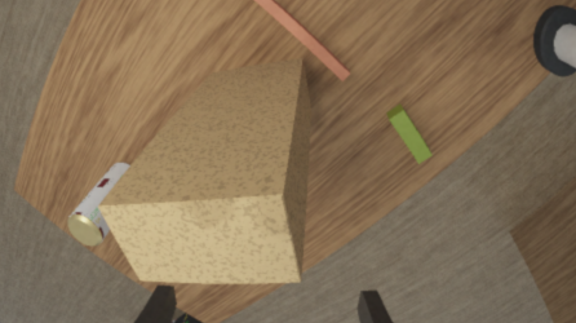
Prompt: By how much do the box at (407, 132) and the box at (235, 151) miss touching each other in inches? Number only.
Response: 3.6

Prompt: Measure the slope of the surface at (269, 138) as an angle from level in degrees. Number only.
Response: 90

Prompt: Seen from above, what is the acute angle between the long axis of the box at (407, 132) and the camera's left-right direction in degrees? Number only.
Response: 51

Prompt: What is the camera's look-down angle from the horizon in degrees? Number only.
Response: 59

